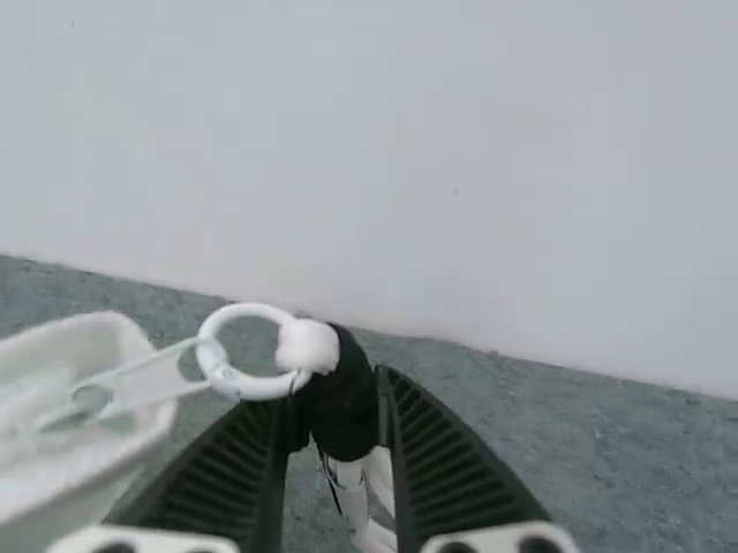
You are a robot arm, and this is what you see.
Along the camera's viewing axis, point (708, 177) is 32.2cm out.
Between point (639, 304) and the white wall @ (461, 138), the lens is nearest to the white wall @ (461, 138).
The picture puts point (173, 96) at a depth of 32.7cm.
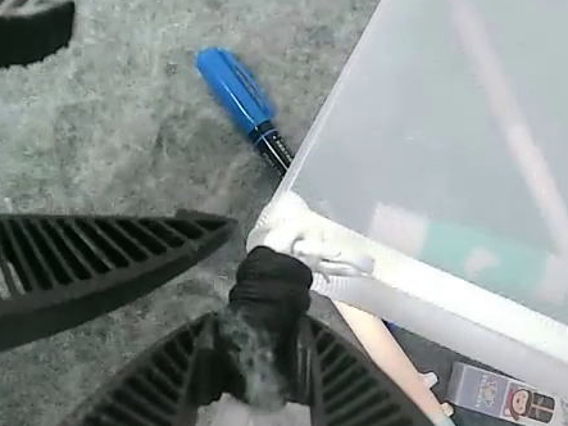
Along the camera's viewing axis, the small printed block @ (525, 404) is 22.5cm out.
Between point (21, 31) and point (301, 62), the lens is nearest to point (21, 31).
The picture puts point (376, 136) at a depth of 25.0cm.
